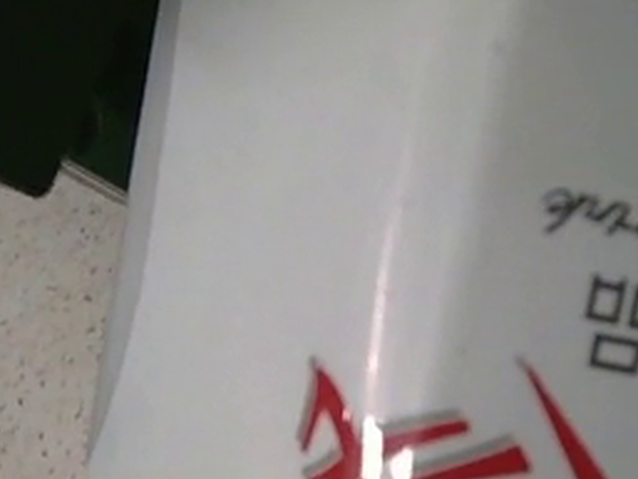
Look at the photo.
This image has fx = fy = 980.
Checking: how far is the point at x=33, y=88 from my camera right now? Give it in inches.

It's roughly 3.9in from the lens.

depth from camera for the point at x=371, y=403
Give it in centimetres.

5.4cm or so.

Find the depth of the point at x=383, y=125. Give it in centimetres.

About 5.6cm.

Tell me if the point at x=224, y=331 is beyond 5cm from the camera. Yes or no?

yes

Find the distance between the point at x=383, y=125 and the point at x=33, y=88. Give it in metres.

~0.053m

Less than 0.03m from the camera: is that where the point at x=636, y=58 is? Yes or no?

no

